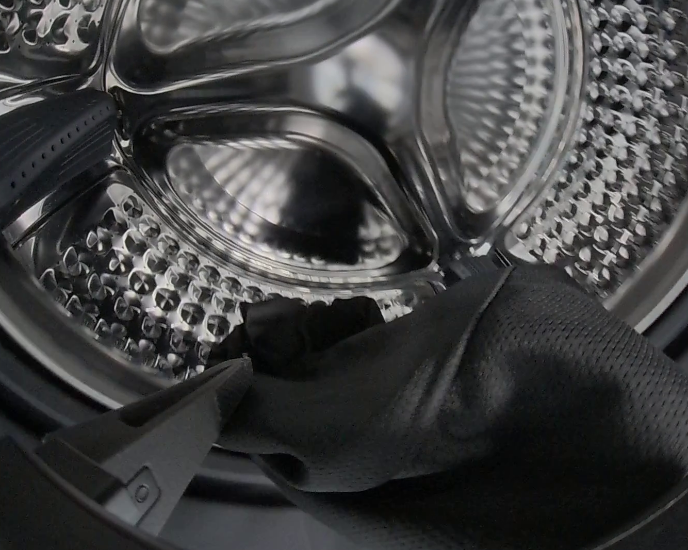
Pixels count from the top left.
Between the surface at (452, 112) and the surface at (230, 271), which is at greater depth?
the surface at (230, 271)
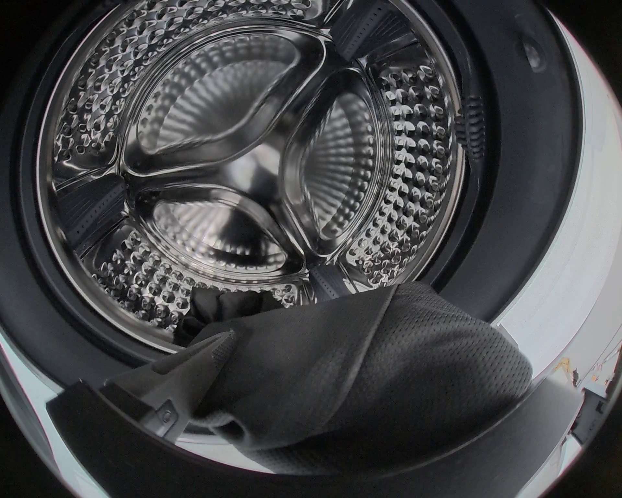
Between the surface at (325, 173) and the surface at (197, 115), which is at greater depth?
the surface at (325, 173)
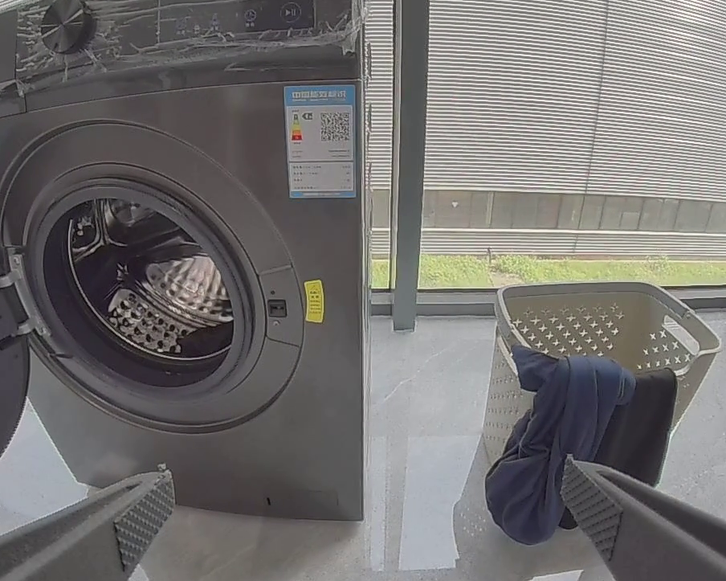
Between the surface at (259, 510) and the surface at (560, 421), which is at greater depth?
the surface at (259, 510)
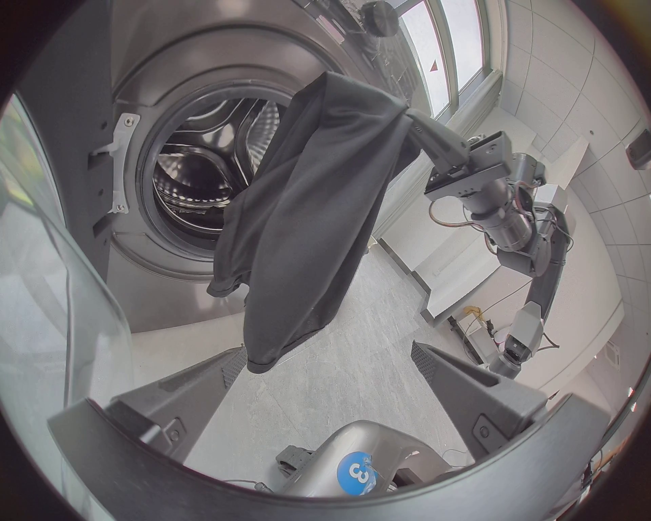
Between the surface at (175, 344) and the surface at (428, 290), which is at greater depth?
the surface at (428, 290)
